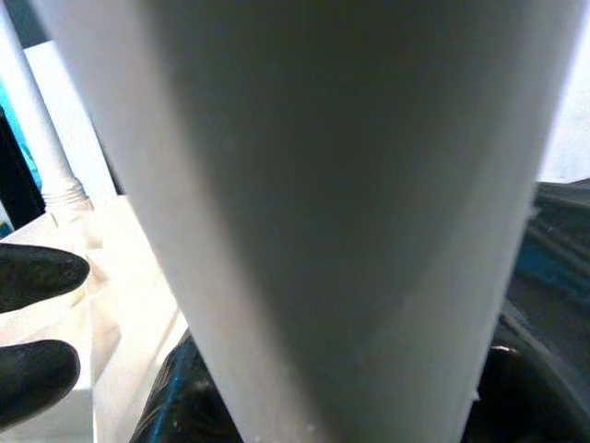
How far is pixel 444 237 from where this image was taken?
0.165 ft

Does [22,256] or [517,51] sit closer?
[517,51]

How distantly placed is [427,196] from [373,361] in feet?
0.084

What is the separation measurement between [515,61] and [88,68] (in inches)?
2.16

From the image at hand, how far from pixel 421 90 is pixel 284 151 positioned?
0.017m

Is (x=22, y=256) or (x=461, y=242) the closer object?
(x=461, y=242)

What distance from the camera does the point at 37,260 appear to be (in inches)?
5.92

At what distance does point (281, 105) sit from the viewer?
0.042 metres

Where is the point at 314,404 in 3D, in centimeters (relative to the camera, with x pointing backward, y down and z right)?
(-5.8, 2.9, 0.3)

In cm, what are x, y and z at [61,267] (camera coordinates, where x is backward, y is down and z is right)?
(-15.5, 2.1, -9.8)

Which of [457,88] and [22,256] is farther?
[22,256]

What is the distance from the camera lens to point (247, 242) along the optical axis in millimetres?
48

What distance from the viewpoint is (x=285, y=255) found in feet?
0.157

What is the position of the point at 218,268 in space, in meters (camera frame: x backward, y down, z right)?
(-0.052, 0.007, -0.011)

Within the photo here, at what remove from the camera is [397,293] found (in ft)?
0.167

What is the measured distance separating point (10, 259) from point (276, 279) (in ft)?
0.473

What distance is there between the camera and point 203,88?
1.69 inches

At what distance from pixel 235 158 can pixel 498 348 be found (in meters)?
0.053

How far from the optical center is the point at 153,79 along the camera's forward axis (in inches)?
1.75

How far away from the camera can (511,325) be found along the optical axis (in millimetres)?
64
